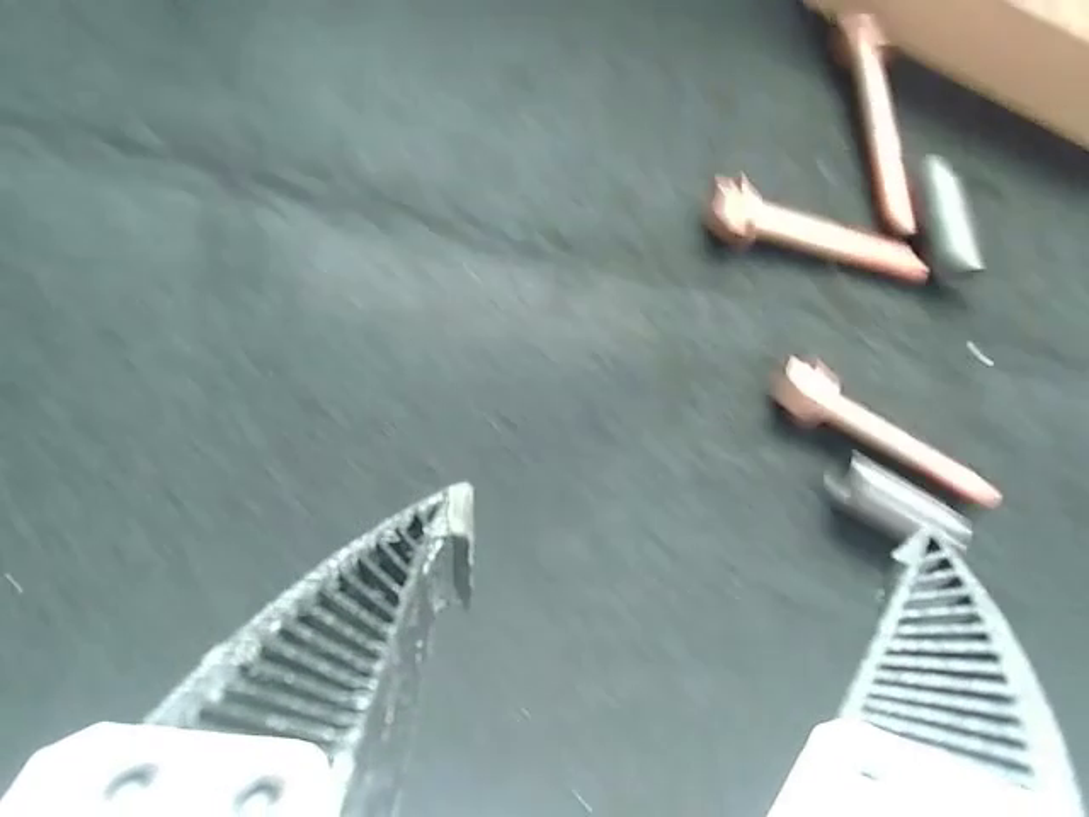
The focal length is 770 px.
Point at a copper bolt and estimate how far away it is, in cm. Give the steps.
Position in the image: (739, 217)
Endpoints: (710, 199), (908, 282)
Size in pixels = sqrt((908 - 710)**2 + (282 - 199)**2) = 215 px
True size ~ 7.5 cm
Distance from the camera = focal length * true size / size in pixels = 770 * 7.5 / 215 = 26.9 cm
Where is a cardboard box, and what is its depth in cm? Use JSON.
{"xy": [1018, 51], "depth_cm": 26.7}
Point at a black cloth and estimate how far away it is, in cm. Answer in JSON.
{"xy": [346, 256], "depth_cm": 23.3}
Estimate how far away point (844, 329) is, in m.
0.258
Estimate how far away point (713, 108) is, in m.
0.265
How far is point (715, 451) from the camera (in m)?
0.239
